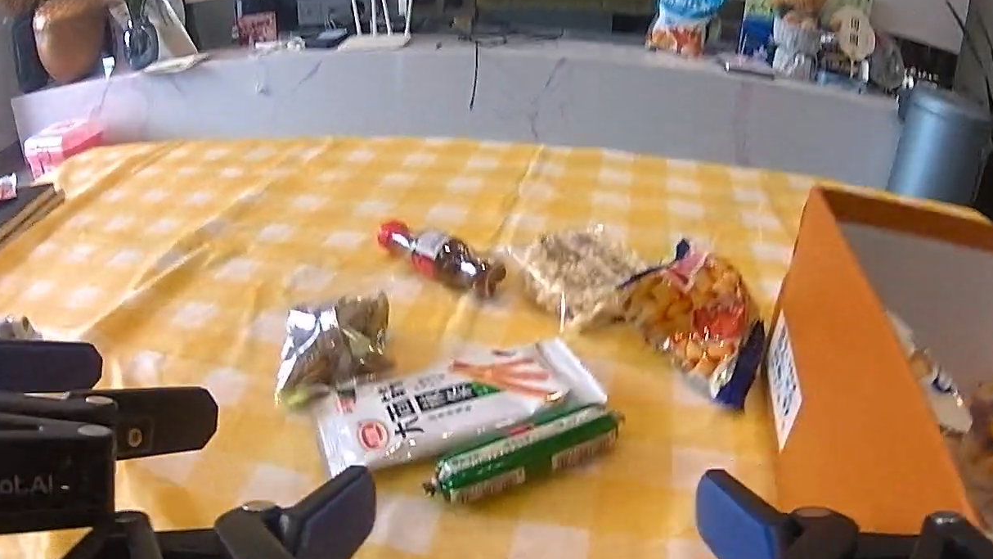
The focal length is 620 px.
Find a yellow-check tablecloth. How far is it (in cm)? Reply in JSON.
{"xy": [204, 237], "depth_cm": 42.6}
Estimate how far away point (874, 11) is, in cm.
142.9
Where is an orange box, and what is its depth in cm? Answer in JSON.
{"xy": [859, 401], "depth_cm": 18.9}
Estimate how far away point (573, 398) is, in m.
0.292
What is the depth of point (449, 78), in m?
1.502
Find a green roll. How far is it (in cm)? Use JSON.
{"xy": [532, 454], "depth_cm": 25.5}
